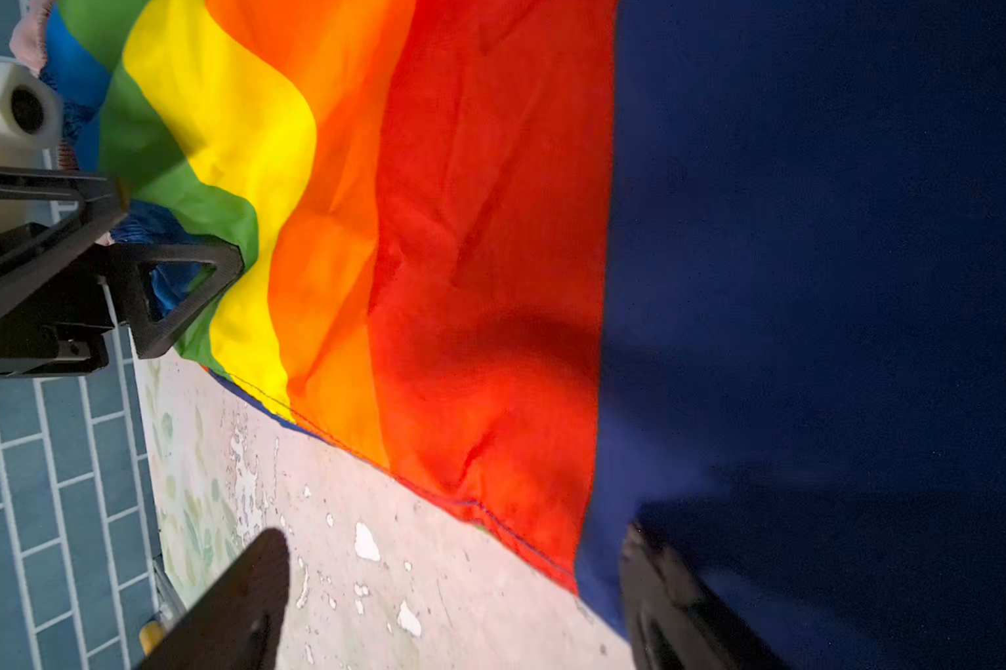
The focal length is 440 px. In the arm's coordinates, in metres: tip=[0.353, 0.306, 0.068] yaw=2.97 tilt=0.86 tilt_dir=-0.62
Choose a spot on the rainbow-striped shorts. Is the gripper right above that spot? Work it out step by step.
Rainbow-striped shorts: at (420, 156)
Where the gripper would land: (535, 476)
Error right in the image ~ -0.036 m
Error up in the image ~ 0.081 m
Image right, in the arm's axes = (cos(yaw), sin(yaw)) = (cos(2.97), sin(2.97)) = (-0.985, 0.171)
Image up, in the arm's axes = (-sin(yaw), cos(yaw)) = (-0.171, -0.985)
Move = error right * image right + error up * image up = -0.036 * (-0.985, 0.171) + 0.081 * (-0.171, -0.985) = (0.022, -0.086) m
Target = tip + move = (0.353, 0.306) + (0.022, -0.086) = (0.375, 0.220) m
Length of the move = sqrt(0.022**2 + (-0.086)**2) = 0.089 m
Lined up (within 0.02 m)? 0.089 >= 0.02, so no
